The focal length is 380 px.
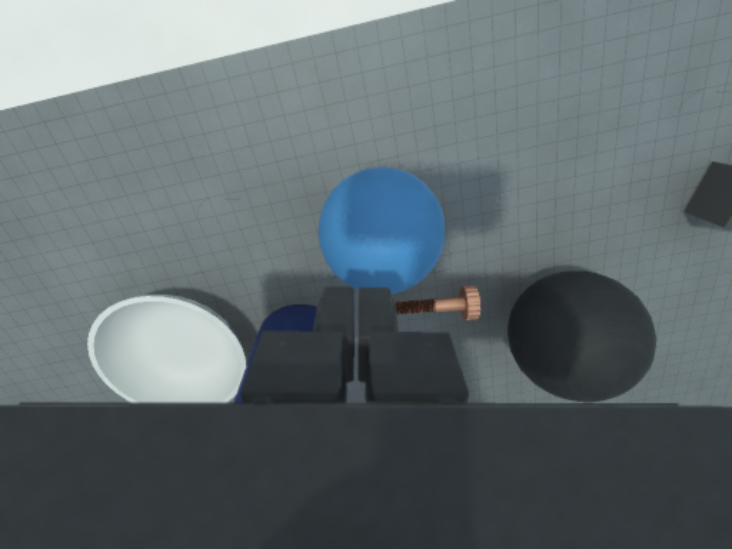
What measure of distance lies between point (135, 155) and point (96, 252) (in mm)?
60

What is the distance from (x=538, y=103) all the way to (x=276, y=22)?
0.398 ft

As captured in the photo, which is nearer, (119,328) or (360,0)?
(360,0)

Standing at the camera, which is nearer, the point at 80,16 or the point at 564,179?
the point at 80,16

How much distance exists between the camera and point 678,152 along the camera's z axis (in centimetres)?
18.9

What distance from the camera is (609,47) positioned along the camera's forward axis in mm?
167

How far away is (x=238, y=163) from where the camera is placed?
183 mm

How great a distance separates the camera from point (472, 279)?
21.8 centimetres

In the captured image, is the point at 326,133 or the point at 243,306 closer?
the point at 326,133

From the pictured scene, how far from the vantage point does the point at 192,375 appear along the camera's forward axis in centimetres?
23.5

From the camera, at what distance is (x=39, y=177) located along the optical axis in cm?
18.2

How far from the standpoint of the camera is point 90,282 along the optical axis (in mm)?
209

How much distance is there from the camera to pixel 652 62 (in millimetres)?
170

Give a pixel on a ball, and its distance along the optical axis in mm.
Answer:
(382, 229), 143 mm

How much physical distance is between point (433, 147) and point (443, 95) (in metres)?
0.023

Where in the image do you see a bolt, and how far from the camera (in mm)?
[462,303], 210 mm

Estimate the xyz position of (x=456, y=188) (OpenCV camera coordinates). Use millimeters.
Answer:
(46, -44, 193)

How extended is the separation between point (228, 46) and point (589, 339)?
201 mm

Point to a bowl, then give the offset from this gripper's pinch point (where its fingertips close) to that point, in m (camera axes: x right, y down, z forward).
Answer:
[166,350], offset (-0.117, 0.035, 0.106)

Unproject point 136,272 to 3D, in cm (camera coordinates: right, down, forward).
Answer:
(-12.5, -0.1, 20.7)
